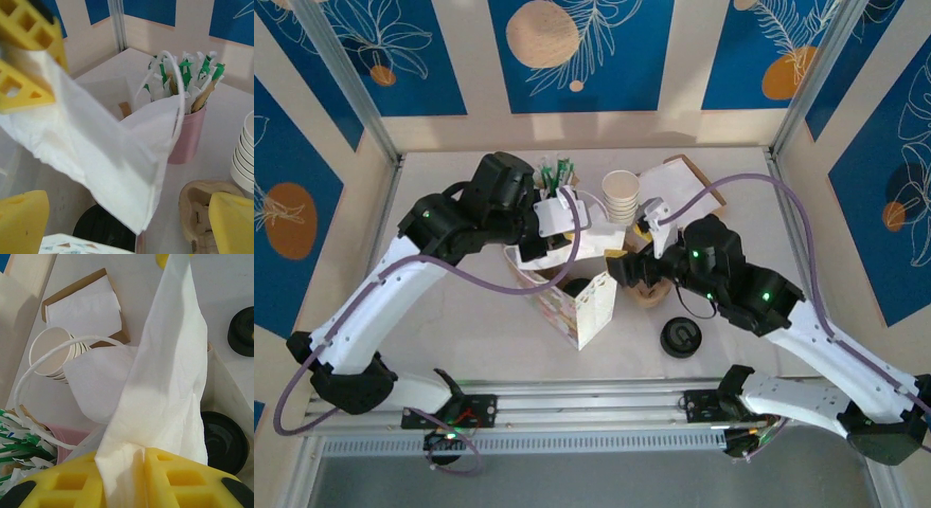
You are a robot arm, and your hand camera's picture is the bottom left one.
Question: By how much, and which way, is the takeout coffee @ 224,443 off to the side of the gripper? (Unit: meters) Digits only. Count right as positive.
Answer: 0.122

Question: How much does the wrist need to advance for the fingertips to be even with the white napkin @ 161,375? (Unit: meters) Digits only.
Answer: 0.016

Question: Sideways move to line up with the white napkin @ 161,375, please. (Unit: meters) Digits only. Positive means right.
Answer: 0.015

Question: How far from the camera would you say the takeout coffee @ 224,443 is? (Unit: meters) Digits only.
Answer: 0.258

